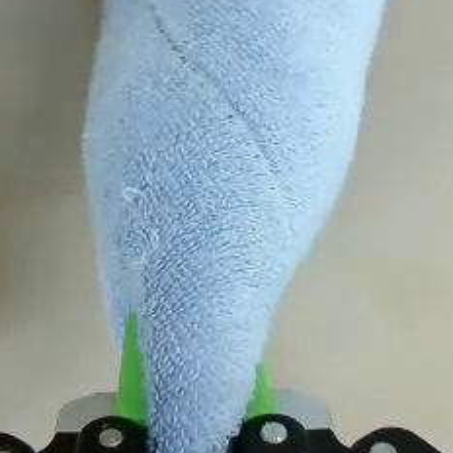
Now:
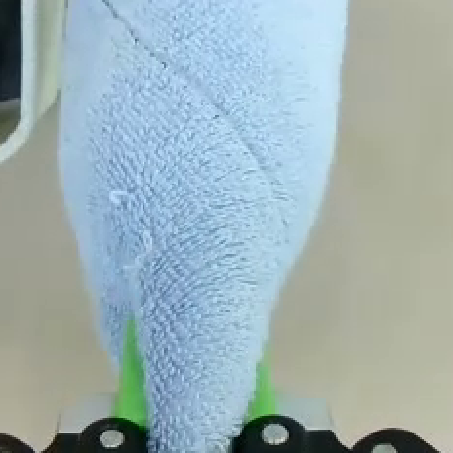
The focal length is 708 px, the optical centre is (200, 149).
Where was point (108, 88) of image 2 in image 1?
moved
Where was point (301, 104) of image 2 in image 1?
moved
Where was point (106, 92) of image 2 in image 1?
moved
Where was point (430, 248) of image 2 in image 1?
out of view
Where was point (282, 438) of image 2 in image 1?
on the gripper
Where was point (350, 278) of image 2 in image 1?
[395, 385]
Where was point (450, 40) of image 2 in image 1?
out of view
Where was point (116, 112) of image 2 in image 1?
moved
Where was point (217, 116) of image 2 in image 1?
moved
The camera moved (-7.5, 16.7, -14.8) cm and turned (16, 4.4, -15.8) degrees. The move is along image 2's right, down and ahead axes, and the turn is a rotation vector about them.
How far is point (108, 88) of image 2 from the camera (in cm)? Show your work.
In image 1: it moved, so can't triangulate
Depth ≈ 14.3 cm
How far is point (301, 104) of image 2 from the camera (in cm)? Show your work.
In image 1: it moved, so can't triangulate
Depth ≈ 14.2 cm
